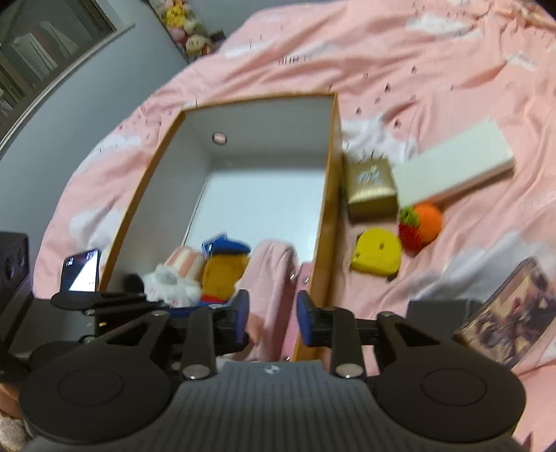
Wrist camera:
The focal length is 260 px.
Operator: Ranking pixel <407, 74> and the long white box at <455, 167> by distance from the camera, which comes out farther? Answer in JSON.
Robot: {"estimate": "pixel <407, 74>"}
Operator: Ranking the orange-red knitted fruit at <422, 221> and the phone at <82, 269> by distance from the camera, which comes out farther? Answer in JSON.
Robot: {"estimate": "phone"}
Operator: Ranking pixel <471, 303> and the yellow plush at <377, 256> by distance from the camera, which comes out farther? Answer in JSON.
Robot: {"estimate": "yellow plush at <377, 256>"}
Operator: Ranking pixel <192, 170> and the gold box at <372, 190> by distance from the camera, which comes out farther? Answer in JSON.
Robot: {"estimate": "pixel <192, 170>"}
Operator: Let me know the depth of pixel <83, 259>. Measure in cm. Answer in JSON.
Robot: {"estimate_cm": 30.7}
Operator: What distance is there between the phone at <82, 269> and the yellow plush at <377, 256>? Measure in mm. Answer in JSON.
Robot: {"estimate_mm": 393}
